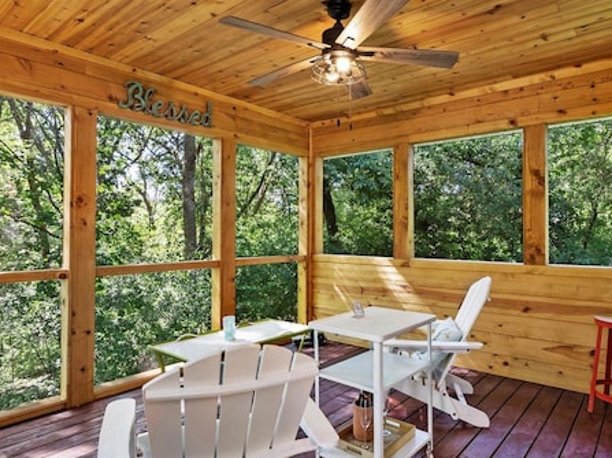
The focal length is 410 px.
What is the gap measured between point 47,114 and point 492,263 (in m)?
4.55

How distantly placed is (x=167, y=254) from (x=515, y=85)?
4070mm

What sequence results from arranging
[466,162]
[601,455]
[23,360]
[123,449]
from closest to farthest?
[123,449] < [601,455] < [23,360] < [466,162]

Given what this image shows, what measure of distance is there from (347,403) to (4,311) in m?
2.85

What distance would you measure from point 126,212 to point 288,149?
1.94 metres

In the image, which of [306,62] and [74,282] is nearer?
[306,62]

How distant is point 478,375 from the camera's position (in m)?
3.72

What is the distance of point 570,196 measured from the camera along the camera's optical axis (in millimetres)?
3444

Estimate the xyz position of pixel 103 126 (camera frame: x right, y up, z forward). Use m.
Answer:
(-2.17, 1.12, 4.67)

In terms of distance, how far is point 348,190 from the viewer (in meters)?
5.33

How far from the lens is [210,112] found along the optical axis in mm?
4180

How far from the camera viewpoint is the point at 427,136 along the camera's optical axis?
13.8ft

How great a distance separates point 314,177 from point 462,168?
1.82 m

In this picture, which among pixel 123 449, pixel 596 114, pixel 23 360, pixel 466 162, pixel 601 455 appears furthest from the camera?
pixel 466 162

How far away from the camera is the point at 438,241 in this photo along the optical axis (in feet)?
14.5

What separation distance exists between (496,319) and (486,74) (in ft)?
7.30

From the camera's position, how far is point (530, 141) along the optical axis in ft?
11.5

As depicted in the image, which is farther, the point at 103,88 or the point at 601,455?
the point at 103,88

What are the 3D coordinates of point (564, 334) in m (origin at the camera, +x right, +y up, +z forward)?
(2.19, -0.89, 3.32)

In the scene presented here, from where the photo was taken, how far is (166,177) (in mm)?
5056

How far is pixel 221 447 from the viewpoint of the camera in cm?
129

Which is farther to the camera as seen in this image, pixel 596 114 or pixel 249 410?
pixel 596 114

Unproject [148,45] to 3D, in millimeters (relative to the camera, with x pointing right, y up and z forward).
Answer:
(-1175, 1390, 3218)
